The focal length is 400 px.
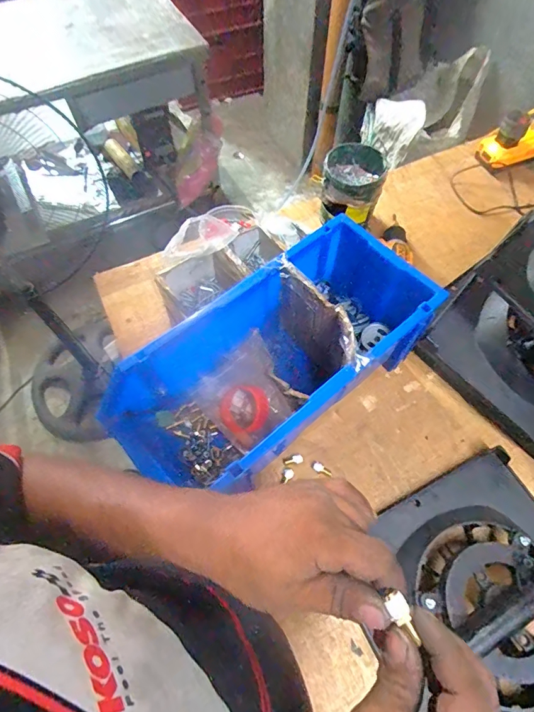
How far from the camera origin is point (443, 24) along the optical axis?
1107 millimetres

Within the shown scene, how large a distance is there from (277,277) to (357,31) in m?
1.004

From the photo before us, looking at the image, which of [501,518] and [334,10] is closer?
[501,518]

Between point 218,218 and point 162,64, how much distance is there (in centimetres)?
91.1

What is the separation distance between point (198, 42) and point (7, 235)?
98.1cm

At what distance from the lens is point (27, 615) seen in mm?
189

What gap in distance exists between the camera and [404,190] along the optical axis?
2.865 ft

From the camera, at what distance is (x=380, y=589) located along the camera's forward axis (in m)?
0.221

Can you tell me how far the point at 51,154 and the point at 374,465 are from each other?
1.779 m

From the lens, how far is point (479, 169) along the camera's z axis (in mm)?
877

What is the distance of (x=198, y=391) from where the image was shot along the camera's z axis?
611 mm

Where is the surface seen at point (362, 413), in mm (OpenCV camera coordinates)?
(151, 91, 627)

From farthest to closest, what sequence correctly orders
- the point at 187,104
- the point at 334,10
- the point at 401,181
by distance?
the point at 187,104
the point at 334,10
the point at 401,181

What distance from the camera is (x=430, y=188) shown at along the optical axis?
2.879 feet

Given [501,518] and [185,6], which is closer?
[501,518]

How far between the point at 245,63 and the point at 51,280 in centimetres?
170.1

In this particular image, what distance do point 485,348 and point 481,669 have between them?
47.3 cm

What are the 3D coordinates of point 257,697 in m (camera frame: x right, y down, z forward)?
(-0.006, 0.227, 0.262)

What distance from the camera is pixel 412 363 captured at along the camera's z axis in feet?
2.222

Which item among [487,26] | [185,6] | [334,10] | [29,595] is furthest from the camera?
[185,6]

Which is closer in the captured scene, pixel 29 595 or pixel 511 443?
pixel 29 595

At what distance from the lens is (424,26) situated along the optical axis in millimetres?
1112

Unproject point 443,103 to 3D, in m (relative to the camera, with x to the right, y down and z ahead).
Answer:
(0.537, -0.769, 1.202)
